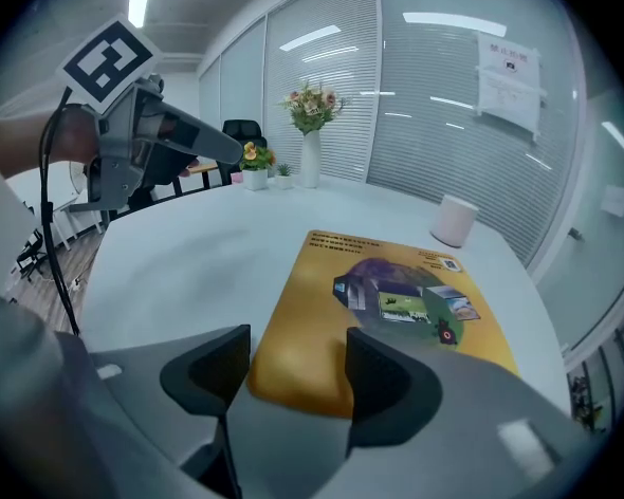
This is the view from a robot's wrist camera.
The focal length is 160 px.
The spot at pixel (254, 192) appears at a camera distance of 46 cm.
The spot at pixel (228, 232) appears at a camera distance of 26 cm.
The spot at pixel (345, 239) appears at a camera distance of 27 cm.
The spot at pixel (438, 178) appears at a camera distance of 66 cm.
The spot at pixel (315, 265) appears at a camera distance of 20 cm.
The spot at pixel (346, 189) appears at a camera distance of 58 cm.
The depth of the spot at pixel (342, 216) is 35 cm.
